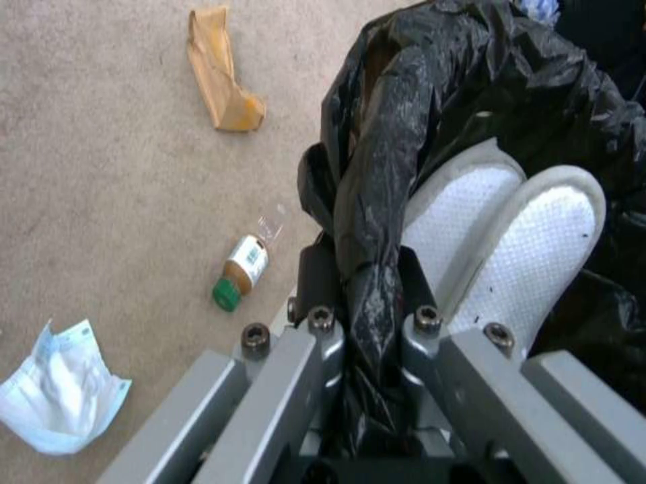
> Is the camera more than 25 inches away from the pale blue face mask at (57, 393)?
No.
> Is the camera more than 50 inches away from the small plastic bottle at (244, 269)?
No.
> Is the camera more than 40 inches away from pixel (95, 177)?
No.
